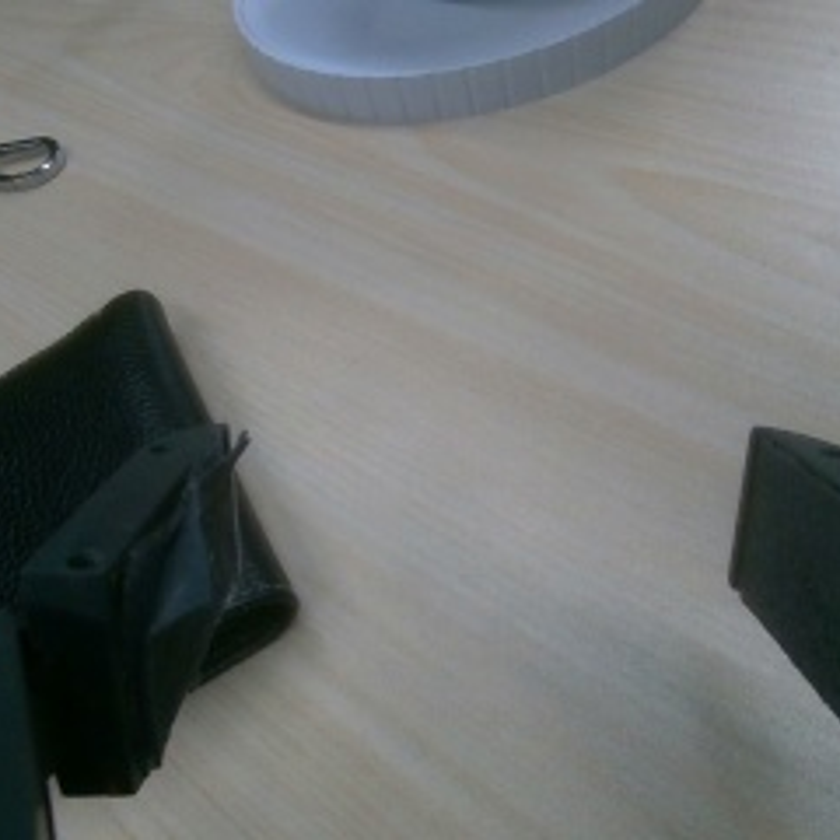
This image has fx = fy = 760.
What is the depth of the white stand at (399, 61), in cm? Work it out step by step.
Actual span ≈ 11.8 cm
Endpoints: (253, 61), (621, 61)
Apparent span = 621 − 253 = 368 px
Distance from the camera = focal length × actual span ÷ apparent span = 760 × 11.8 ÷ 368 = 24.4 cm
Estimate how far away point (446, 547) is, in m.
0.15
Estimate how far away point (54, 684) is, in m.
0.07
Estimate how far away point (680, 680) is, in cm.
12.7
